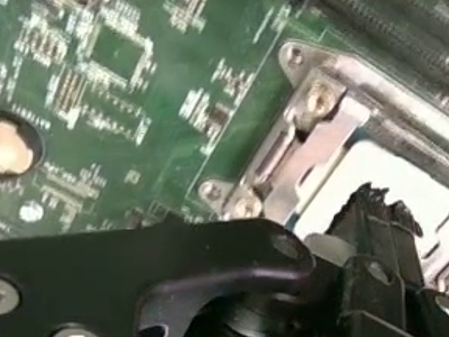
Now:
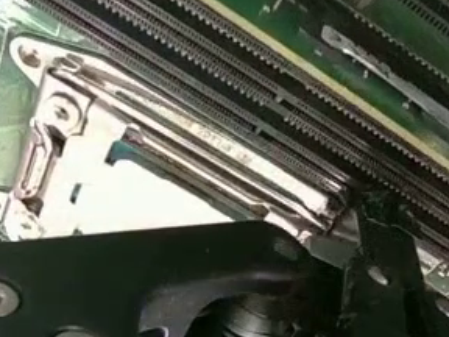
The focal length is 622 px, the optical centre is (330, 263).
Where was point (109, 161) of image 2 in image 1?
[348, 145]
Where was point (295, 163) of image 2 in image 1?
out of view
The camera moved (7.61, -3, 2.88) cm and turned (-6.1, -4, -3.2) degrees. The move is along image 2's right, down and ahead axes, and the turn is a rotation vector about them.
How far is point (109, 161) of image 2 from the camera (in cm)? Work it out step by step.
Match in image 1: (348, 145)
Lens distortion: small
With the camera's turn undone = (348, 145) rotated by (6.1, 4, 3.2) degrees = (401, 76)
Disparity in x = 401 - 109 = 292 px
Pixels from centre = 401 - 330 = 71 px
Depth = (focal length · move right - pixels from centre · move ahead) / disparity = (622 · 7.61 - 71 · 2.88) / 292 = (4733.42 - 204.48) / 292 = 4528.94 / 292 = 15.5 cm
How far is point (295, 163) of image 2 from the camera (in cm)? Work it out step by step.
Match in image 1: out of view, so can't triangulate
Depth by eye ≈ 14.9 cm
